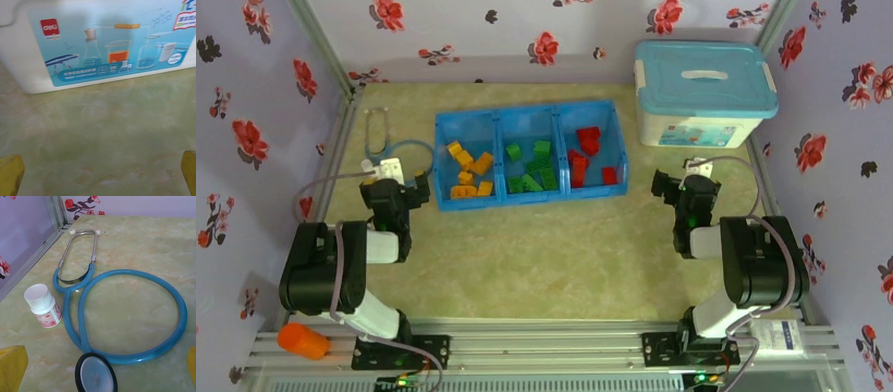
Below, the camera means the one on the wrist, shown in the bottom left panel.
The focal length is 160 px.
What's the approach distance from the fingertips to the blue stethoscope @ <182, 314>? [centimeters]
Approx. 8.6 centimeters.
left or right of the gripper, the blue stethoscope @ <182, 314>?
Right.
